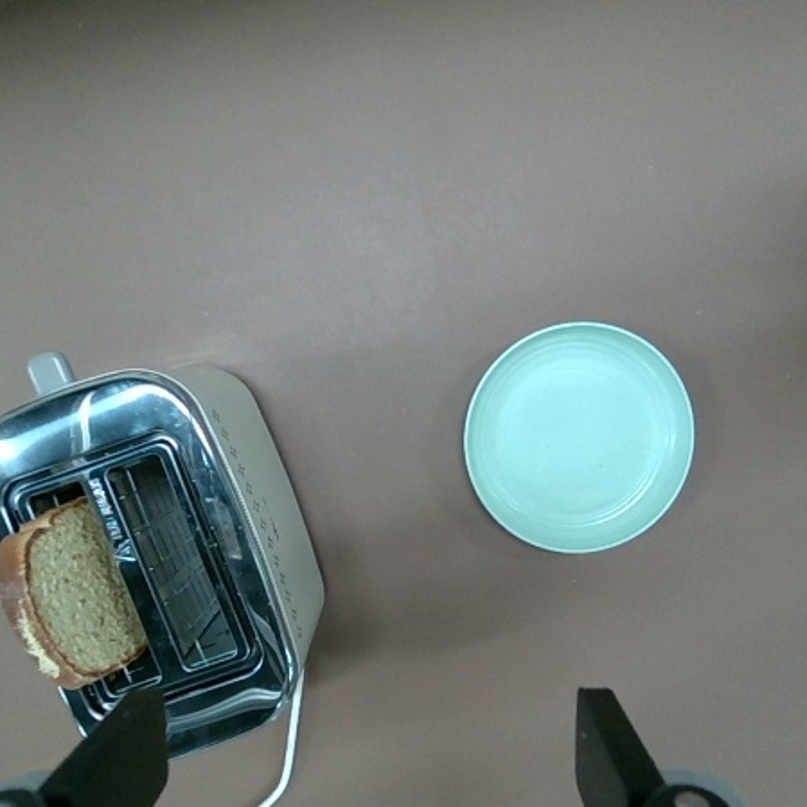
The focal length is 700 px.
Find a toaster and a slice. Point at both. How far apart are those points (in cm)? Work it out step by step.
Toaster: at (169, 450), depth: about 42.8 cm
Slice: at (65, 601), depth: about 40.8 cm
Gap in the image plane: about 10.4 cm
Depth gap = 42.8 - 40.8 = 2.0 cm
Straight-line distance = sqrt(gap in the image plane^2 + depth gap^2) = sqrt(10.4^2 + 2.0^2) = 10.6 cm
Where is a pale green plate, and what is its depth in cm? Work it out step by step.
Position in the image: (581, 423)
Edges: (578, 322), (578, 552)
Span in pixels = 552 - 322 = 230 px
Actual span: about 20.0 cm
Distance from the camera = focal length * actual span / span in pixels = 700 * 20.0 / 230 = 60.9 cm
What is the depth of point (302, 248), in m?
0.59
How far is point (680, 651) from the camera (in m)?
0.64
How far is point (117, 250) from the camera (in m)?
0.59
